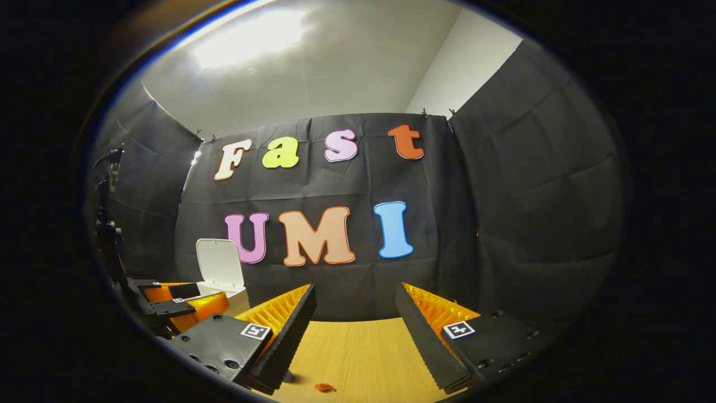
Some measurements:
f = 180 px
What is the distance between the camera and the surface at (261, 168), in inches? Its depth is about 41.9 in.
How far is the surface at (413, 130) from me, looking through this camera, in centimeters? It's 112.5 cm away.
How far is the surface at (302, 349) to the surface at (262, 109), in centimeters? Close to 330.3 cm.
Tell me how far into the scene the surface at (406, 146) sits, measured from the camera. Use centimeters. 107.6 cm.
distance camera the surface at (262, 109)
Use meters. About 2.200 m.
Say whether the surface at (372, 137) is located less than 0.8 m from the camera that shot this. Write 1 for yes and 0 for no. 0
